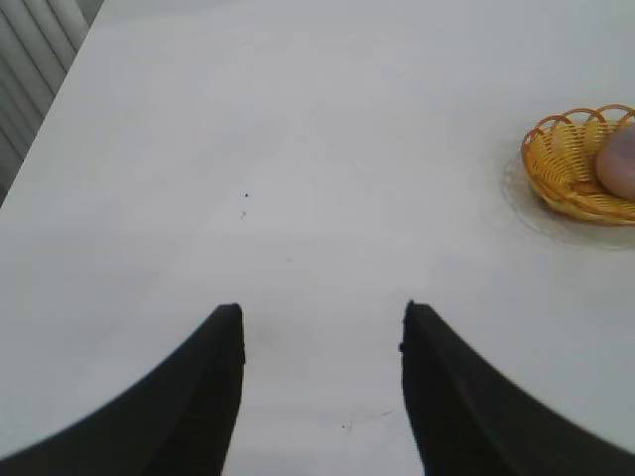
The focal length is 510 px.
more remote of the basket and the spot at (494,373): basket
